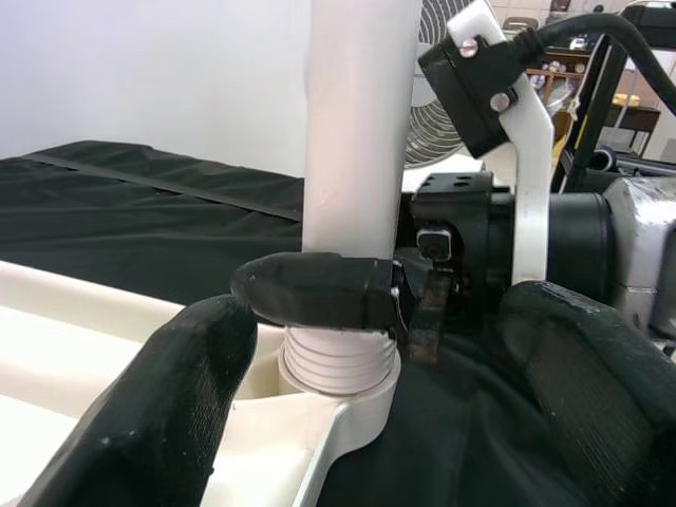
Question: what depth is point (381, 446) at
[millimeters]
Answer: The depth is 196 mm.

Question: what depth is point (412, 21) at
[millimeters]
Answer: Looks like 136 mm.

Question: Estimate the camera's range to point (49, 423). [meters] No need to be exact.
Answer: 0.18 m or so.

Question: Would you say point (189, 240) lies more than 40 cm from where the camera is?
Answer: No.

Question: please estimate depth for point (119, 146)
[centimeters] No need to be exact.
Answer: 56 cm from the camera.

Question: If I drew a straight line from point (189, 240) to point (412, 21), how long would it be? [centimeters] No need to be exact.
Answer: About 26 cm.

